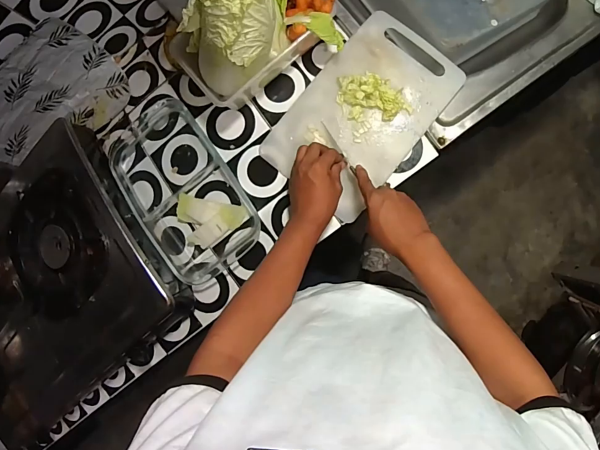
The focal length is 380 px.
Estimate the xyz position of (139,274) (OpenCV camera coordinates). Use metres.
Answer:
(-0.245, 0.073, 0.539)

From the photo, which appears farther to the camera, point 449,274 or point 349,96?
point 349,96

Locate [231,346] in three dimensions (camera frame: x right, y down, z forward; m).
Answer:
(-0.074, 0.125, 0.379)

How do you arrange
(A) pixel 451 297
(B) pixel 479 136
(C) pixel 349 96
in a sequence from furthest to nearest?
(B) pixel 479 136, (C) pixel 349 96, (A) pixel 451 297

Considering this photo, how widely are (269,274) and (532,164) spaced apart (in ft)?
4.462

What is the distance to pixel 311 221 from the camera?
52.2 centimetres

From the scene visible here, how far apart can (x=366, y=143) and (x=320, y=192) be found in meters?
0.127

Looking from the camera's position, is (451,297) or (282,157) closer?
(451,297)

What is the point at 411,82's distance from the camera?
0.574m

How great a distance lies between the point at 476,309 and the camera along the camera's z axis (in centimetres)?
38.7

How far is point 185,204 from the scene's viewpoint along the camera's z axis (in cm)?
62.7

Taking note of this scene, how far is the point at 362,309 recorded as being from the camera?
0.426m

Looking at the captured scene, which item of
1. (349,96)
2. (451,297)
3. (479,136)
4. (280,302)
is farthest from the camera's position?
(479,136)

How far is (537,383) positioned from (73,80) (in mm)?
846

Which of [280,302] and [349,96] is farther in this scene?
[349,96]

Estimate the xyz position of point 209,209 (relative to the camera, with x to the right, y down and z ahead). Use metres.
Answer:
(-0.152, -0.025, 0.625)

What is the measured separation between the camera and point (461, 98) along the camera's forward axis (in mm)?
580

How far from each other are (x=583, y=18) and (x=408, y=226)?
0.630 meters

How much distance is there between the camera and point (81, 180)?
529mm

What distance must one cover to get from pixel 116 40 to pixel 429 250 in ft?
2.108

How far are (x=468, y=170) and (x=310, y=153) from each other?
1.029 metres

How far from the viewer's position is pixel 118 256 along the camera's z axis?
1.753ft

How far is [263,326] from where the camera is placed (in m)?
0.404
